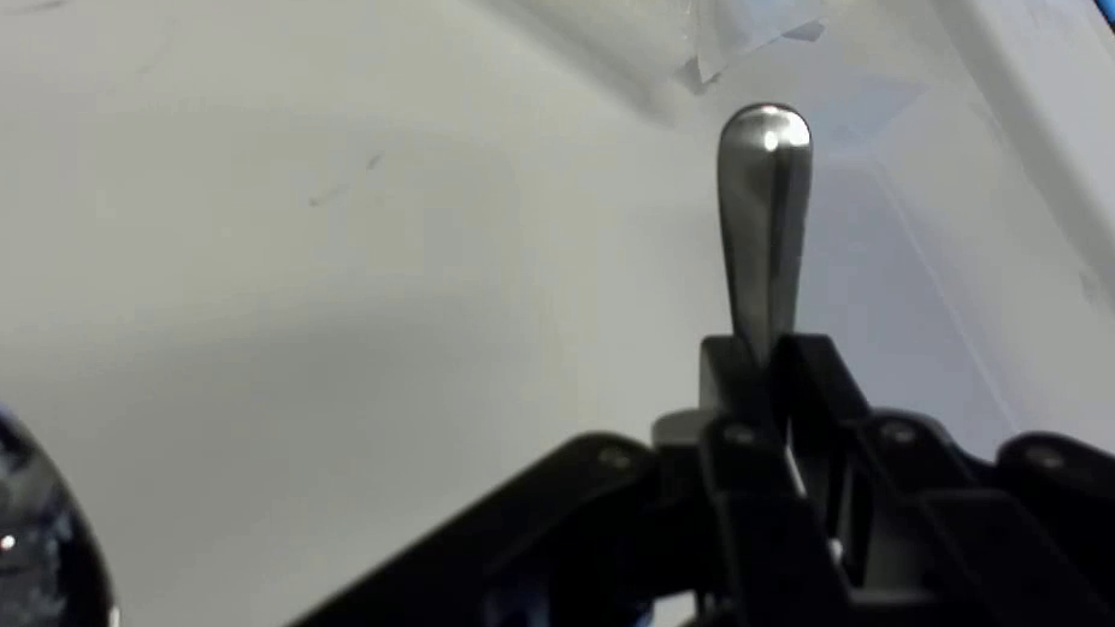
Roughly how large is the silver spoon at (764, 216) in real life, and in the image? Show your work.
Real span ≈ 5.0 cm
Edges: (764, 104), (764, 366)
Apparent span = 366 − 104 = 262 px
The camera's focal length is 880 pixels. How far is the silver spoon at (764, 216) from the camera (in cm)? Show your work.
Depth = focal length × real span ÷ apparent span = 880 × 5.0 ÷ 262 = 16.8 cm
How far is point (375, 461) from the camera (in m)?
0.205
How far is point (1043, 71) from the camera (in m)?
0.301
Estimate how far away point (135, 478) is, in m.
0.169
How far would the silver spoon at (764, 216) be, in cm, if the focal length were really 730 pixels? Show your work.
Depth = focal length × real span ÷ apparent span = 730 × 5.0 ÷ 262 = 13.9 cm
